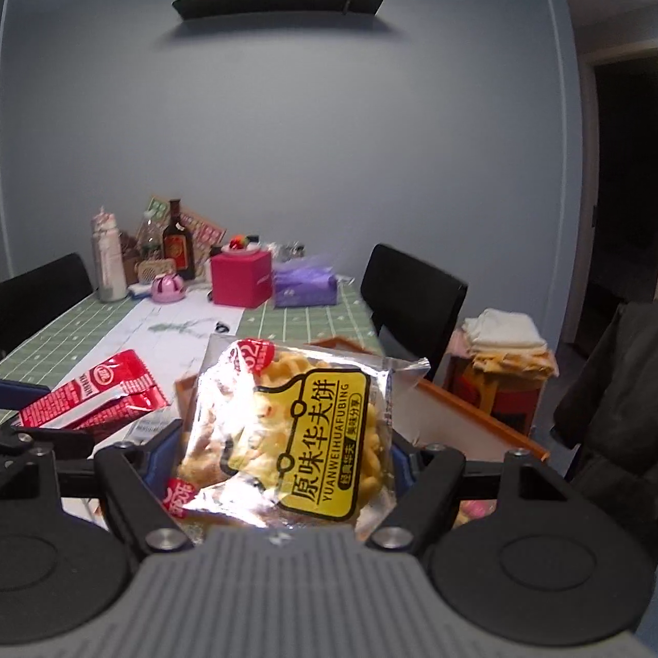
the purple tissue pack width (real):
9.5 cm
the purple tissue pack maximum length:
14.7 cm
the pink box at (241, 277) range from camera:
88.6 cm
